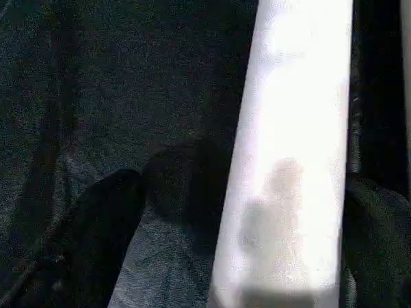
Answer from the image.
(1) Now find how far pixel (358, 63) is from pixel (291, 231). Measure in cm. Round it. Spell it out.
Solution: Ten centimetres
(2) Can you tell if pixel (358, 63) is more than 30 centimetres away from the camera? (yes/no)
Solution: No
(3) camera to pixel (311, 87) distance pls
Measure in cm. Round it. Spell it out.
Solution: Eight centimetres
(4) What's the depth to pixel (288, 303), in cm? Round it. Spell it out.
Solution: Seven centimetres
